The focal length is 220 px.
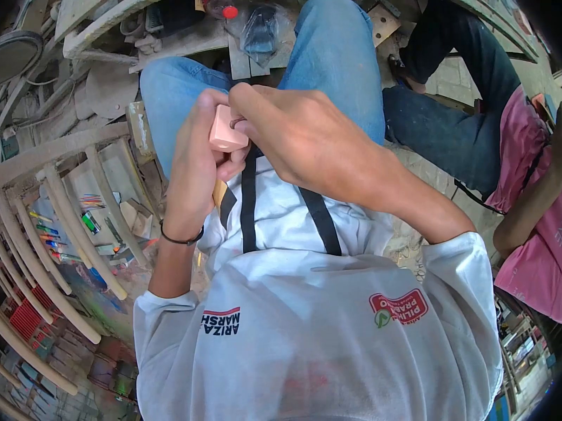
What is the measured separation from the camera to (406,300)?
19.0 centimetres

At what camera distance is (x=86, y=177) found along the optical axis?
53.0 centimetres

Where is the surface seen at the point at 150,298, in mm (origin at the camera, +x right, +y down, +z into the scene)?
(-187, 128, 254)

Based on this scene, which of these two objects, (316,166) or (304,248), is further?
(304,248)

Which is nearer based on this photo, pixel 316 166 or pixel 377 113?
pixel 316 166

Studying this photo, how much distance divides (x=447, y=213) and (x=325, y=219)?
0.521 ft

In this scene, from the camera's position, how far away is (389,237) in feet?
1.082

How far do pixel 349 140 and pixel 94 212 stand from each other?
85.1cm

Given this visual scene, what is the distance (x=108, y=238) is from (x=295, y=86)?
0.802 metres

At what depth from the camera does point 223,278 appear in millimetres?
258

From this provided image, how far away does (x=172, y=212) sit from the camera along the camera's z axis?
0.589 ft

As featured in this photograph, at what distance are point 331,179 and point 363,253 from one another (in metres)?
0.209

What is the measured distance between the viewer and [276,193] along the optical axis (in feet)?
0.915

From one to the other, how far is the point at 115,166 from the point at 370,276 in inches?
28.60

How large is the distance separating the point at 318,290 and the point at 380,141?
0.235 meters

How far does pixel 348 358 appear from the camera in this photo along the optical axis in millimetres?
141

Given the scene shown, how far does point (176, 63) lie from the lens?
30.9 cm

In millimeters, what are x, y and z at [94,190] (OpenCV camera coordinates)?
(-653, -77, 547)

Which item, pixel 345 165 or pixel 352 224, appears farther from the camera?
pixel 352 224

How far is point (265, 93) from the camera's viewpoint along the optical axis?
0.131 m

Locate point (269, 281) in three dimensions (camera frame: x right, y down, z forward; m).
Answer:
(-0.013, 0.089, 0.261)
